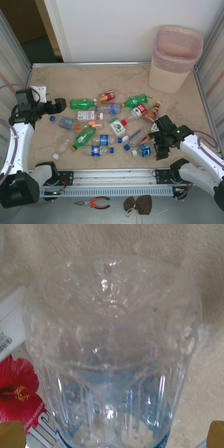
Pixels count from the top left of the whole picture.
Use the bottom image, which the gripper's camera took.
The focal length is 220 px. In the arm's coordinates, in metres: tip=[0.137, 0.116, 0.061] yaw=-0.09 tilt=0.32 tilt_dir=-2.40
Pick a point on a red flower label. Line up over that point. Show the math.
Red flower label: at (1, 387)
Where the gripper would land: (135, 354)
Error right in the picture ~ -0.070 m
Error up in the picture ~ -0.004 m
Picture right, in the arm's axes = (cos(yaw), sin(yaw)) = (cos(-0.09), sin(-0.09)) = (0.996, -0.090)
Picture up, in the arm's axes = (-sin(yaw), cos(yaw)) = (0.090, 0.996)
Move = error right * picture right + error up * picture up = -0.070 * (0.996, -0.090) + (-0.004) * (0.090, 0.996) = (-0.070, 0.002) m
New position = tip + move = (0.137, 0.116) + (-0.070, 0.002) = (0.067, 0.118) m
Length of the move = sqrt((-0.070)**2 + 0.002**2) = 0.070 m
Lined up before the move (within 0.02 m)? 0.070 >= 0.02, so no
